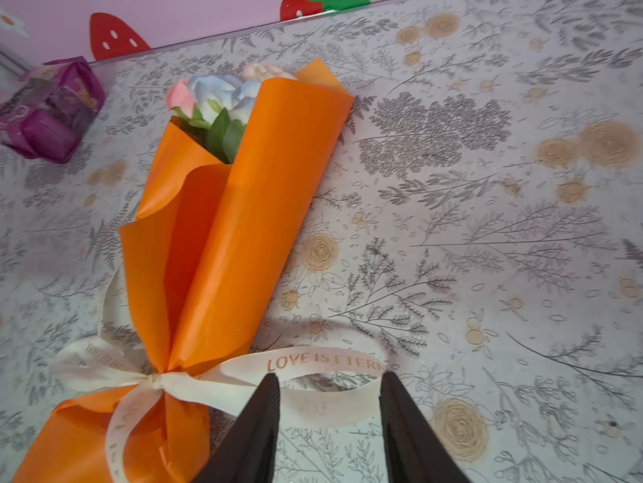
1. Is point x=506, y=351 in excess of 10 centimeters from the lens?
yes
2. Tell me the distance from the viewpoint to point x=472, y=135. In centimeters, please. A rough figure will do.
27
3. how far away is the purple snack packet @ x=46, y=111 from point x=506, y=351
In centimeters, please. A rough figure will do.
68
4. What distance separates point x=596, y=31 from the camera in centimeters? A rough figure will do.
27
